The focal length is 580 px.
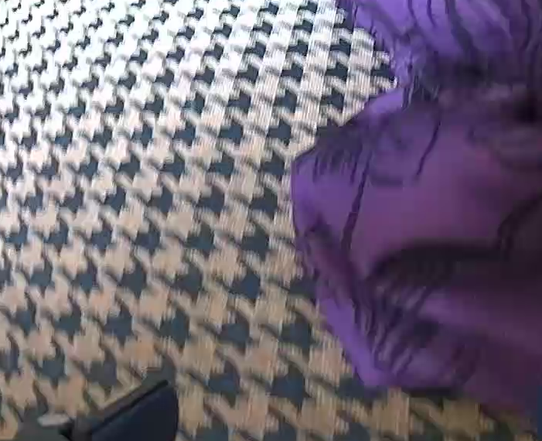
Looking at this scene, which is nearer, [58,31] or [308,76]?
[308,76]

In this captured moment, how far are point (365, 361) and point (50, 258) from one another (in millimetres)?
157

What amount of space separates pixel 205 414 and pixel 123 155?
0.483ft

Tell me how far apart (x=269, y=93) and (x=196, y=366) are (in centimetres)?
15.4

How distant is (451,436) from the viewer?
0.595 ft

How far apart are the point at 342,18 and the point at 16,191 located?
0.701 feet

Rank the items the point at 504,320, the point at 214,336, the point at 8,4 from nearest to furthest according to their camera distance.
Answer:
the point at 504,320 → the point at 214,336 → the point at 8,4

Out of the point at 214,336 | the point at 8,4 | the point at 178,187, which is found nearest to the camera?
the point at 214,336

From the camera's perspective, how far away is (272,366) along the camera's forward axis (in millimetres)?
211

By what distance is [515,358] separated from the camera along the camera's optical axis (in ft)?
0.55

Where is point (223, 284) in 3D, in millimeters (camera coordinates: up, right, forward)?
(-26, -20, 237)

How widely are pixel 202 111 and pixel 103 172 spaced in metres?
0.06

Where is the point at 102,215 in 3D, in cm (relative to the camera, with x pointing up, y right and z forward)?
(0.3, -8.2, 27.0)

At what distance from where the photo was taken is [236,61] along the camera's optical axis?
0.32 m

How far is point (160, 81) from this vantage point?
324 millimetres

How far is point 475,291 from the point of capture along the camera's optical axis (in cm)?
17.1

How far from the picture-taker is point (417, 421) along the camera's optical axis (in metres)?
0.19

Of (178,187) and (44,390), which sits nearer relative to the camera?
(44,390)

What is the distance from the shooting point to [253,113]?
296 millimetres

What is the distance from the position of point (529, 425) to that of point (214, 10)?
0.31 meters

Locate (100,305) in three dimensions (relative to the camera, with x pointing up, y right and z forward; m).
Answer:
(-0.035, -0.074, 0.240)

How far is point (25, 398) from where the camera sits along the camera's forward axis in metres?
0.21

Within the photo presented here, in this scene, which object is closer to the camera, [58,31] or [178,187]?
[178,187]
